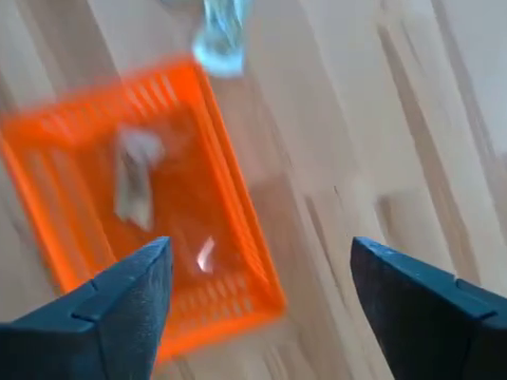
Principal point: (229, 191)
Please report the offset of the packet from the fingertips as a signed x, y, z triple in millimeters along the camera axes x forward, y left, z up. (117, 76, 30)
